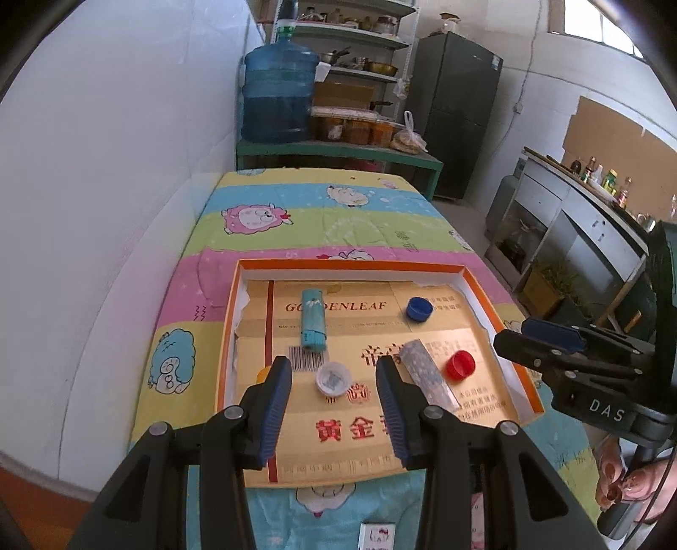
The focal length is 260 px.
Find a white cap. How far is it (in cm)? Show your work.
Location: (332, 379)
Opposite edges: (323, 394), (343, 364)
Size in pixels = sqrt((343 - 323)**2 + (394 - 364)**2) = 36 px
Actual size ~ 3.1 cm
Distance = focal length * actual size / size in pixels = 260 * 3.1 / 36 = 22.4 cm
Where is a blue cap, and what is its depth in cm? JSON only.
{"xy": [419, 308], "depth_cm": 28.8}
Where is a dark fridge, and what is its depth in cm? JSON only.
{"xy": [452, 98], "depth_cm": 136.6}
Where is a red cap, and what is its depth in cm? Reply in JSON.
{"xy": [459, 367], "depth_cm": 24.3}
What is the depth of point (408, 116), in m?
0.825
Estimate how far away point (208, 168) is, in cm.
46.0
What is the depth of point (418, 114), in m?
1.570
